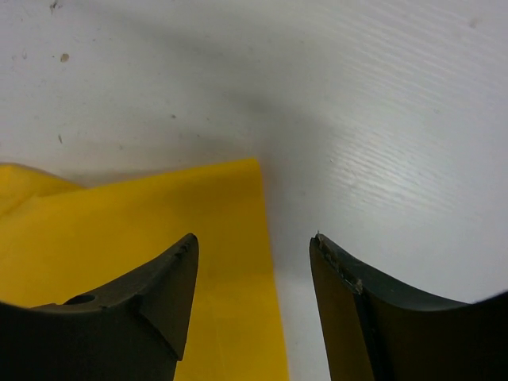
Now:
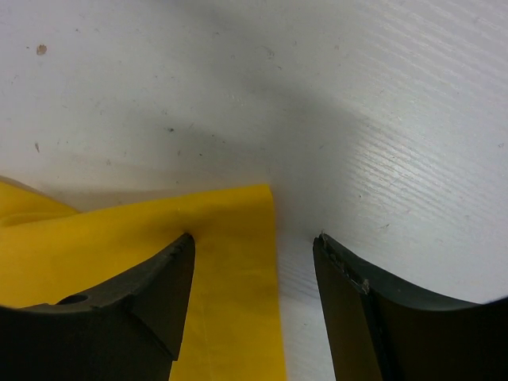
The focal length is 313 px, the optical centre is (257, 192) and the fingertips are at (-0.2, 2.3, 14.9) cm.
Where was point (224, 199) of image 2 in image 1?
[220, 172]
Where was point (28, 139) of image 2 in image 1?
[52, 132]
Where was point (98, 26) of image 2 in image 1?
[111, 37]
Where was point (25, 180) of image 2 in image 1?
[48, 168]
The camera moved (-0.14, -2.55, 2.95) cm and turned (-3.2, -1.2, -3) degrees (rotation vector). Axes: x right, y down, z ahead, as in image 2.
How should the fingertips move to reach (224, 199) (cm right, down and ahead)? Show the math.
Same point in image 1: (220, 172)
Lens distortion: small
With the camera's turn undone = (220, 172) rotated by (3.2, 1.2, 3) degrees = (228, 153)
Parallax in y = 153 - 199 = -46 px
Pixels from centre = 153 - 192 = -39 px
Depth = (focal length * move down - pixels from centre * move ahead) / parallax = (313 * (-2.55) - (-39) * 2.95) / (-46) = (-798.15 - (-115.05)) / (-46) = -683.1 / (-46) = 14.8 cm
Right of the camera = (x - centre x) * depth / focal length = (224 - 257) * 14.8 / 313 = -1.6 cm
Down from the camera = (y - centre y) * depth / focal length = (199 - 192) * 14.8 / 313 = 0.3 cm
From the fingertips = (right, down, depth) - fingertips = (-1.6, 0.3, 14.8) - (-0.2, 2.3, 14.9) = (-1.4, -2.0, -0.1) cm
Between the fingers? maybe
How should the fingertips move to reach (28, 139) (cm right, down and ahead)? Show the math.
Same point in image 1: (52, 132)
Lens distortion: small
With the camera's turn undone = (52, 132) rotated by (3.2, 1.2, 3) degrees = (62, 104)
Parallax in y = 104 - 139 = -35 px
Pixels from centre = 104 - 192 = -88 px
Depth = (focal length * move down - pixels from centre * move ahead) / parallax = (313 * (-2.55) - (-88) * 2.95) / (-35) = (-798.15 - (-259.6)) / (-35) = -538.55 / (-35) = 15.4 cm
Right of the camera ~ -11.4 cm
Down from the camera ~ -2.7 cm
From the fingertips = (right, down, depth) - fingertips = (-11.4, -2.7, 15.4) - (-0.2, 2.3, 14.9) = (-11.2, -5.0, 0.5) cm
Between the fingers? no
